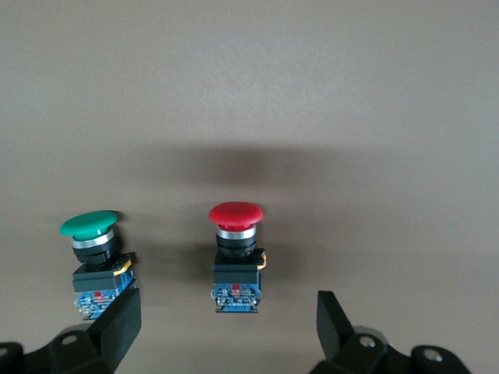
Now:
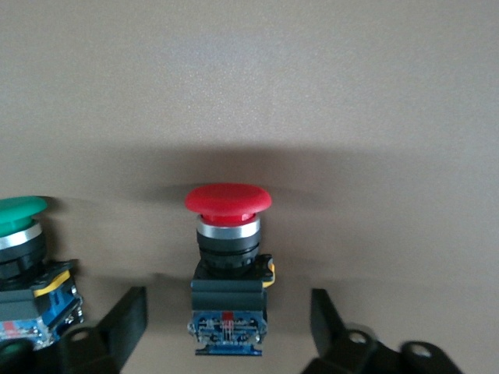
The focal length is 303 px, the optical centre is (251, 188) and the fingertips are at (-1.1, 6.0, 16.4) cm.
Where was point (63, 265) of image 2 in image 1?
[127, 256]
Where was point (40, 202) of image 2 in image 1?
[113, 216]
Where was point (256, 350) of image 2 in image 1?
[254, 309]
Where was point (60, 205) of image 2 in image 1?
[124, 216]
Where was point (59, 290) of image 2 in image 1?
[125, 272]
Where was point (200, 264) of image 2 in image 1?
[218, 254]
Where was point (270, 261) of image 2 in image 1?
[263, 252]
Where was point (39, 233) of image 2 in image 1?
[113, 235]
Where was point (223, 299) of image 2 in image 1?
[233, 276]
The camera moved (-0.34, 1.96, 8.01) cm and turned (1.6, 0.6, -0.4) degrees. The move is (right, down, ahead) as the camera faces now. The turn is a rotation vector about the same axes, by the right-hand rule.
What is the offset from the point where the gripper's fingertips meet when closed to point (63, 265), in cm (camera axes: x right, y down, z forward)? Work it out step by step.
Match in image 1: (127, 256)
Lens distortion: small
Corrected for the turn = (127, 256) rotated by (-1.6, -0.6, 0.4) degrees = (122, 264)
Disparity in x = 122 - 63 = 59 px
Pixels from centre = 122 - 251 = -129 px
Depth = (focal length × move right - pixels from centre × move ahead) / disparity = (303 × (-0.34) - (-129) × 8.01) / 59 = (-103.02 - (-1033.29)) / 59 = 930.27 / 59 = 15.8 cm
Right of the camera ≈ -10.0 cm
Down from the camera ≈ 4.1 cm
Offset = (right, down, depth) - fingertips = (-10.0, 4.1, 15.8) - (-1.1, 6.0, 16.4) = (-8.9, -1.9, -0.6) cm
Between the fingers? no
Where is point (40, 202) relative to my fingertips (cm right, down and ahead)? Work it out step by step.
Match in image 1: (113, 216)
Lens distortion: small
Corrected for the turn = (113, 216) rotated by (-1.6, -0.6, 0.4) degrees = (109, 224)
Disparity in x = 109 - 40 = 69 px
Pixels from centre = 109 - 251 = -142 px
Depth = (focal length × move right - pixels from centre × move ahead) / disparity = (303 × (-0.34) - (-142) × 8.01) / 69 = (-103.02 - (-1137.42)) / 69 = 1034.4 / 69 = 15.0 cm
Right of the camera = (x - centre x) × depth / focal length = (40 - 251) × 15.0 / 303 = -10.4 cm
Down from the camera = (y - centre y) × depth / focal length = (202 - 188) × 15.0 / 303 = 0.7 cm
Offset = (right, down, depth) - fingertips = (-10.4, 0.7, 15.0) - (-1.1, 6.0, 16.4) = (-9.3, -5.3, -1.4) cm
Between the fingers? no
